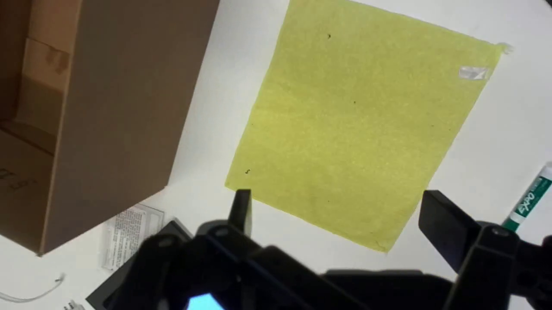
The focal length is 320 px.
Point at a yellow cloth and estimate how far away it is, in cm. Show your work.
Position in the image: (353, 120)
Opposite edges: (262, 83), (447, 150)
Apparent size = sqrt((447 - 262)^2 + (150 - 83)^2) = 197 px
True size ≈ 31.4 cm
Depth = focal length * true size / apparent size = 320 * 31.4 / 197 = 51.0 cm
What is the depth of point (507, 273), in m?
0.087
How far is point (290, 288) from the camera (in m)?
0.081
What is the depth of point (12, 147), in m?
0.554
